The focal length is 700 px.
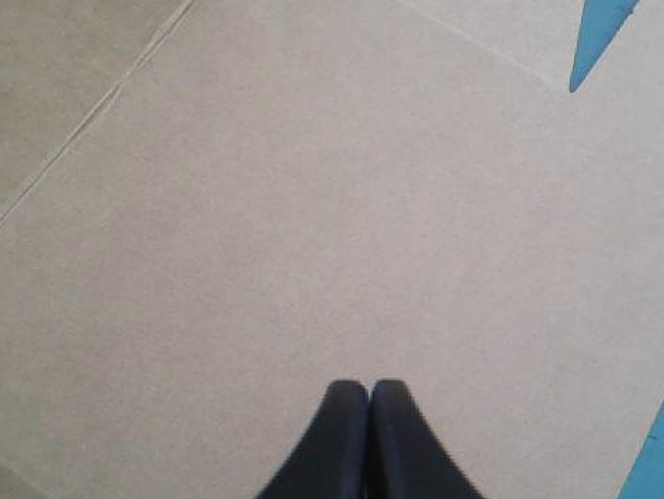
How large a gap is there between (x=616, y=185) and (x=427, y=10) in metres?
0.128

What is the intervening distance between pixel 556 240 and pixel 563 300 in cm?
2.8

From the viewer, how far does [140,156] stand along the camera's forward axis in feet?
1.082

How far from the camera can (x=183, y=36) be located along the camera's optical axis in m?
0.350

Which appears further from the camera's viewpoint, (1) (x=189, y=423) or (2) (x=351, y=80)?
(2) (x=351, y=80)

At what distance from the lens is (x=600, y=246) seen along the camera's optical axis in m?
0.317

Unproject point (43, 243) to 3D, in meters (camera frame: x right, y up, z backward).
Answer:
(-0.126, 0.003, -0.316)

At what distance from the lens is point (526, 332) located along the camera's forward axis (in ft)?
1.000

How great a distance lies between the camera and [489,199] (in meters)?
0.324

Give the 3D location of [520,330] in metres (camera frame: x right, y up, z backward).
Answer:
(0.082, -0.036, -0.305)

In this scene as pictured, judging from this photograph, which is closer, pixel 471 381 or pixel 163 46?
pixel 471 381

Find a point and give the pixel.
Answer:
[370, 395]

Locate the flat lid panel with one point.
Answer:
(332, 192)

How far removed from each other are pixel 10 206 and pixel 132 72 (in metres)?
0.084

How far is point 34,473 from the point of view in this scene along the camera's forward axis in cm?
28.6

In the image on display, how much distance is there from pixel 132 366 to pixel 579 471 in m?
0.189

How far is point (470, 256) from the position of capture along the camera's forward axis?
31.6cm

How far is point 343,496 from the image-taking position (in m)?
0.083

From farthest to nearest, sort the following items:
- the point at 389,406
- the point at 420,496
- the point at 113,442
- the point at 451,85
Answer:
the point at 451,85, the point at 113,442, the point at 389,406, the point at 420,496
